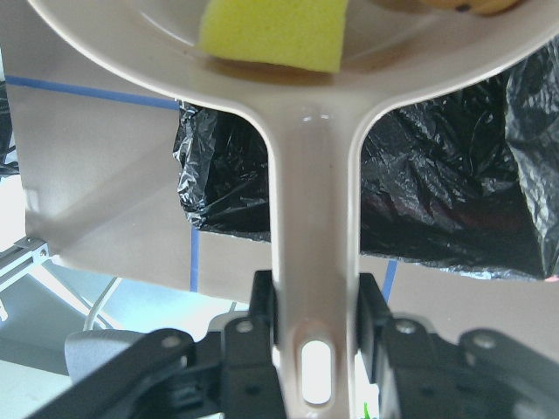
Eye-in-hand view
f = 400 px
The surface at 424,311 and the yellow wedge near 275,35: which one is nearer to the camera? Tell me briefly. Answer: The yellow wedge near 275,35, by the look of it.
Which is the far one, the surface at 153,212 or the dustpan near 315,218? Answer in a sentence. Answer: The surface at 153,212 is further.
Quick sanity check: the surface at 68,247 more than 0.3 metres out from the camera? (Y/N) Answer: Y.
What depth would a depth sensor at the camera report for the surface at 277,85? Tell me briefly. Answer: Somewhere near 0.139 metres.
Distance of the surface at 451,401 from the lens? Tell me briefly. Answer: 0.079 metres or so.
Are the camera and the surface at 182,30 separated by more than 0.3 metres? (Y/N) Answer: N.
How far apart, point to point, are the dustpan near 315,218 and the yellow wedge near 275,35? Tell me briefly. Answer: Around 0.066 metres.
